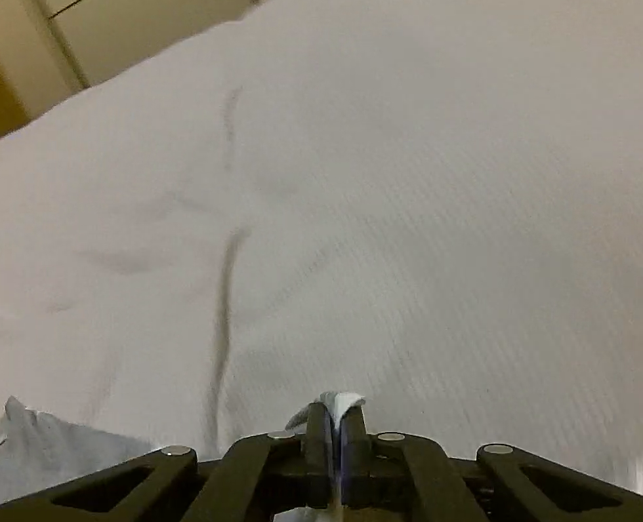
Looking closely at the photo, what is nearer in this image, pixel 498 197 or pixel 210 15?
pixel 498 197

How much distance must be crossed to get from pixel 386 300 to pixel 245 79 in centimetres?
35.1

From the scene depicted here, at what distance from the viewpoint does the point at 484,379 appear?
0.481ft

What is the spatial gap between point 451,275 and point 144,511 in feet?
0.455

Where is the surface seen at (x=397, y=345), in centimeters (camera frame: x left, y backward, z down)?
(-2.7, -17.1, 3.0)

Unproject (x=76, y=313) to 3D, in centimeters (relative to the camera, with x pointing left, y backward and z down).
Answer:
(17.9, -32.3, 3.4)

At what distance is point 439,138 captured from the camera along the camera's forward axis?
224 millimetres

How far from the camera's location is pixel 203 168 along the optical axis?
0.393 meters

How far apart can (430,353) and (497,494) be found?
89 mm

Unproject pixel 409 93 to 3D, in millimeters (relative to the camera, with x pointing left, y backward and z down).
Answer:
(-48, -257, -94)

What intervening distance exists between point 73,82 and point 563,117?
1810 mm

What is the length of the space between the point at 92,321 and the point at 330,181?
0.190m

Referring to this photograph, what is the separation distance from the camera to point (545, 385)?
0.441ft

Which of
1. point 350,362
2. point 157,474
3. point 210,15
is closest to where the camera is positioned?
point 157,474

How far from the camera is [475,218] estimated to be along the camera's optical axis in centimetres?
18.7

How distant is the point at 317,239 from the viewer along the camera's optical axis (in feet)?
0.753

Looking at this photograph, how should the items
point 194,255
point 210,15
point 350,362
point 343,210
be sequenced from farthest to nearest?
point 210,15
point 194,255
point 343,210
point 350,362

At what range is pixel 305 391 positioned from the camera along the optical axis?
0.187 metres

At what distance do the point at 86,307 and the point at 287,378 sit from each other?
0.202 meters

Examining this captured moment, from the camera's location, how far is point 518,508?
66 millimetres

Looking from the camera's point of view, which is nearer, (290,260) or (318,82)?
(290,260)

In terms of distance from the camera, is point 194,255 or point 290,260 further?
point 194,255

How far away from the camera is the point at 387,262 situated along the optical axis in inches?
7.75
